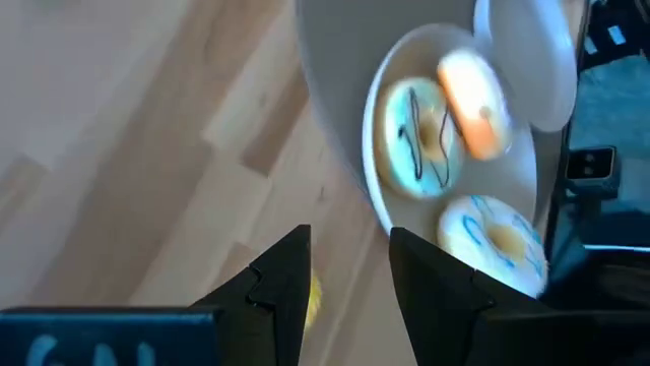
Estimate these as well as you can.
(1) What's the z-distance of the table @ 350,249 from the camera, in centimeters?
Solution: About 21.6 centimeters
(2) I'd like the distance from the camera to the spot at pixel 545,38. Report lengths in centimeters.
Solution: About 40.0 centimeters
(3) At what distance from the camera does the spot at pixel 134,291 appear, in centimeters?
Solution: About 15.0 centimeters
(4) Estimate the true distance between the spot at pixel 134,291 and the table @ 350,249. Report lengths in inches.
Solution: About 4.9 inches
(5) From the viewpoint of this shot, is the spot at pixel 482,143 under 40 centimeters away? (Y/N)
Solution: Y
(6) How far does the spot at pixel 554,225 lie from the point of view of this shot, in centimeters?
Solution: About 37.1 centimeters
